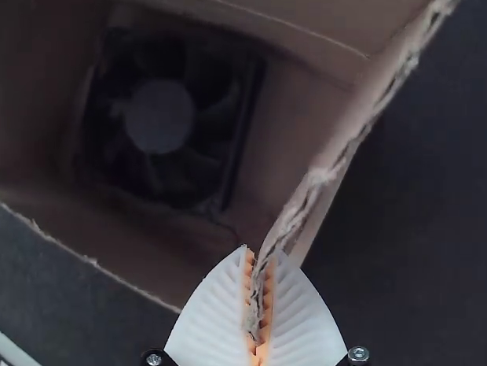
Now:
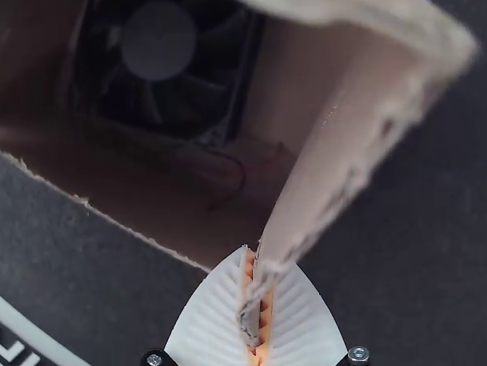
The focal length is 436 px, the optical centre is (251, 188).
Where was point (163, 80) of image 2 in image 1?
[164, 154]
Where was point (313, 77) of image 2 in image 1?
[301, 150]
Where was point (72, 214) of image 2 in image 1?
[82, 272]
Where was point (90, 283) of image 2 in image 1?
[98, 334]
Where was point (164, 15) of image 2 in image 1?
[164, 92]
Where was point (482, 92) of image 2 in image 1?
[460, 154]
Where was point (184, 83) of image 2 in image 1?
[183, 157]
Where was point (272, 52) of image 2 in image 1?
[263, 127]
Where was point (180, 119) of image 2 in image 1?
[180, 189]
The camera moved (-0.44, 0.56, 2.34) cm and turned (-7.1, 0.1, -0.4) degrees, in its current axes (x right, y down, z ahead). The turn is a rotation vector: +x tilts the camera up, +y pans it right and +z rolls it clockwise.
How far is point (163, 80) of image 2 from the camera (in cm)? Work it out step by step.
Match in image 1: (164, 154)
Lens distortion: too large to triangulate
Depth ≈ 20.9 cm
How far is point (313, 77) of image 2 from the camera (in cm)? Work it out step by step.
Match in image 1: (301, 150)
Lens distortion: too large to triangulate
Depth ≈ 21.7 cm
